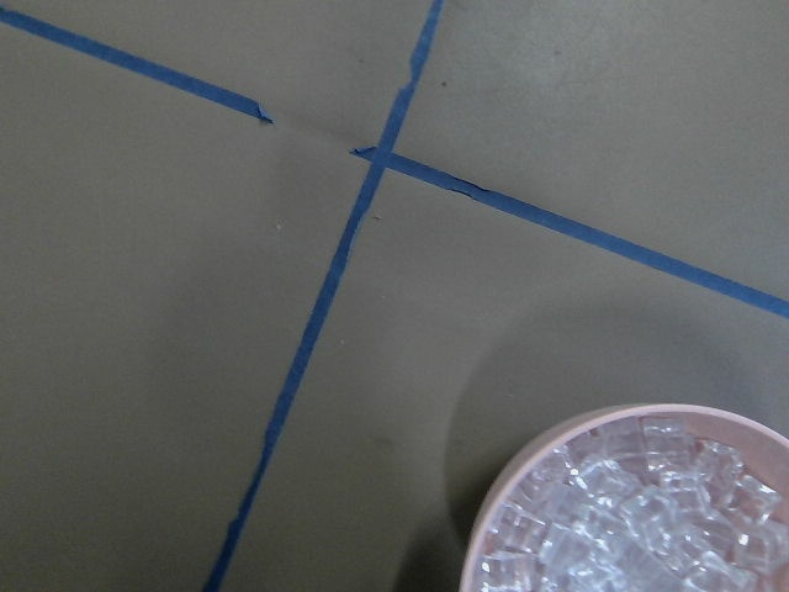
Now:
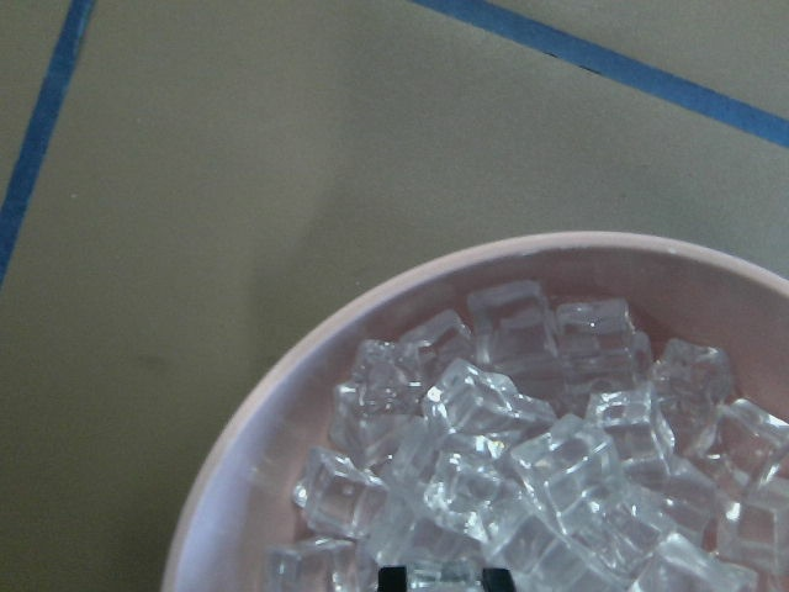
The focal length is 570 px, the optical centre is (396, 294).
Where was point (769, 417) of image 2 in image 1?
[763, 487]
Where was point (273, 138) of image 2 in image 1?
[462, 308]
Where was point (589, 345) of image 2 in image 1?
[662, 444]
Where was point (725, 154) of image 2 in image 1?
[737, 319]
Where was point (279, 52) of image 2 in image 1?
[467, 257]
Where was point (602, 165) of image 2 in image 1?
[662, 325]
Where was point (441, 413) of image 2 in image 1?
[580, 482]
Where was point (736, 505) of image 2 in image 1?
[745, 536]
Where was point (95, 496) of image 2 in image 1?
[348, 524]
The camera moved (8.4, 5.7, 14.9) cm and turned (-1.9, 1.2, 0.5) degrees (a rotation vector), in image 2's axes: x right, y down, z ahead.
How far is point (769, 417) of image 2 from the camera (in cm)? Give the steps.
Match in image 1: (763, 487)
Lens distortion: small
Corrected for the turn = (763, 487) rotated by (1.9, -1.2, -0.5) degrees = (744, 461)
Parallax in y = 461 − 417 = 44 px
Pixels from centre = 461 − 294 = 167 px
Depth = (focal length × move down − pixels from centre × move ahead) / parallax = (570 × 5.7 − 167 × 14.9) / 44 = (3249 − 2488.3) / 44 = 760.7 / 44 = 17.3 cm
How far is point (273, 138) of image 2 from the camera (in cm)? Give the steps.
Match in image 1: (462, 308)
Lens distortion: small
Corrected for the turn = (462, 308) rotated by (1.9, -1.2, -0.5) degrees = (450, 289)
Parallax in x = 450 − 273 = 177 px
Pixels from centre = 450 − 396 = 54 px
Depth = (focal length × move right − pixels from centre × move ahead) / parallax = (570 × 8.4 − 54 × 14.9) / 177 = (4788 − 804.6) / 177 = 3983.4 / 177 = 22.5 cm
